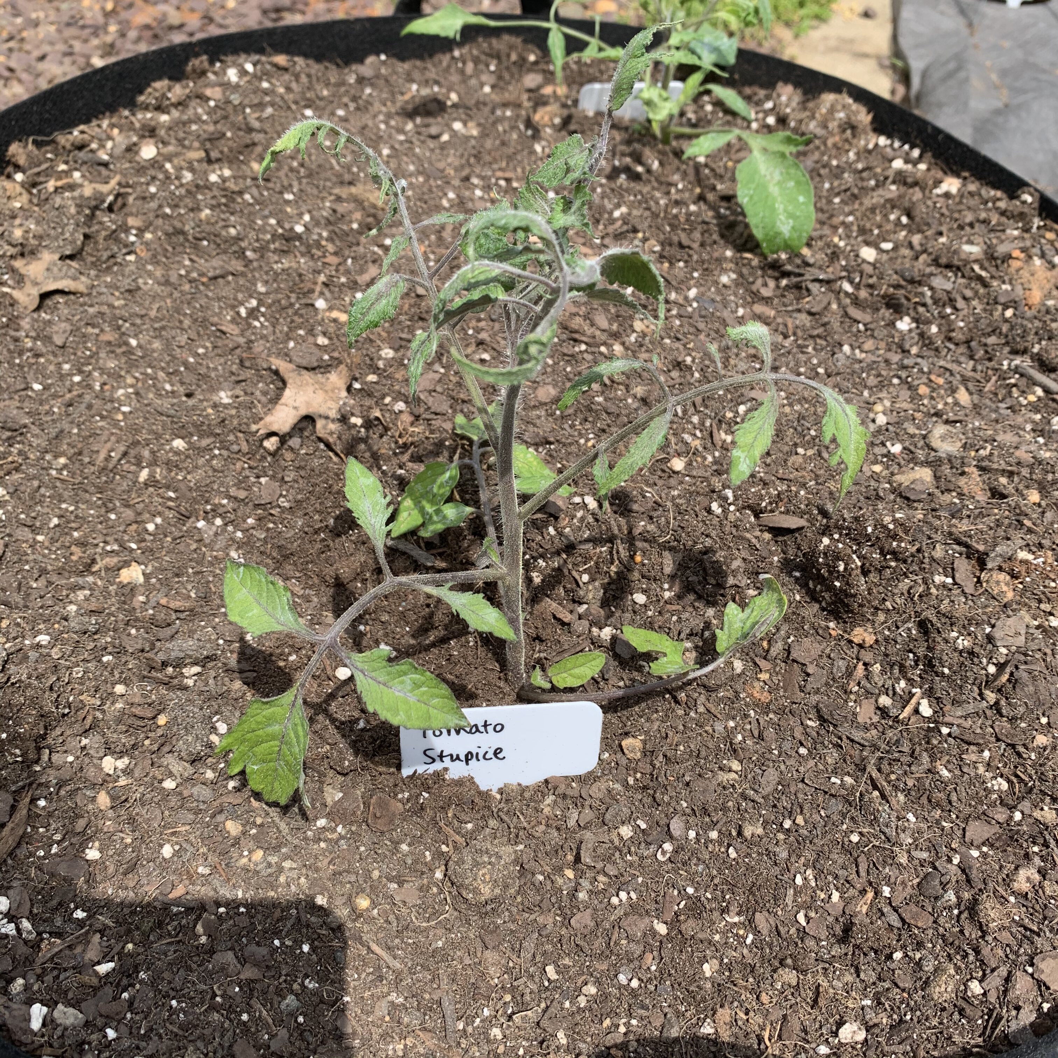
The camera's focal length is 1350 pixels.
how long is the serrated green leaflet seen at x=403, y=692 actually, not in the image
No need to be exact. That's around 4 centimeters.
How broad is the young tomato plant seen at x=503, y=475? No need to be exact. The young tomato plant seen at x=503, y=475: about 17 centimeters.
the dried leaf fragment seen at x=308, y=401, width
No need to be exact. Approximately 4 centimeters.
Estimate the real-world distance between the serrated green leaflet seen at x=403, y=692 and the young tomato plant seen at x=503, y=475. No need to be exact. Around 6 centimeters.
